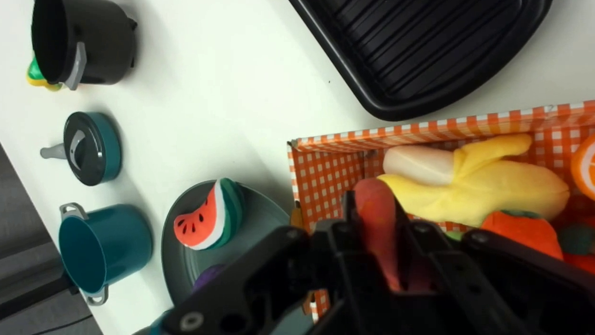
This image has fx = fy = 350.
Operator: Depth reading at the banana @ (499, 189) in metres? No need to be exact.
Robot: 0.23
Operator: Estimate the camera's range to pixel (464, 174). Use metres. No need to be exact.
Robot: 0.24
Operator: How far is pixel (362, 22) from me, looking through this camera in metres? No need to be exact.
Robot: 0.32
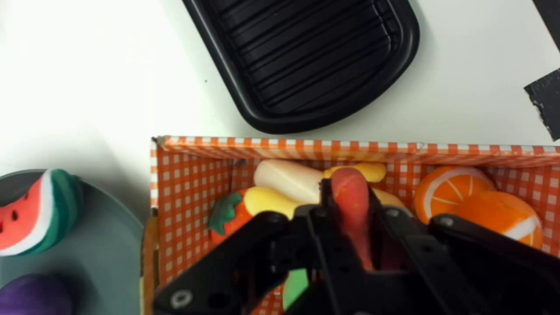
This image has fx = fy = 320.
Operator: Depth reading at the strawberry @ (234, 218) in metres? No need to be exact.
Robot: 0.26
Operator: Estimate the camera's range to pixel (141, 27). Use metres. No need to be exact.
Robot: 0.31
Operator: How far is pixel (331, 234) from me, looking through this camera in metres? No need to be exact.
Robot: 0.11
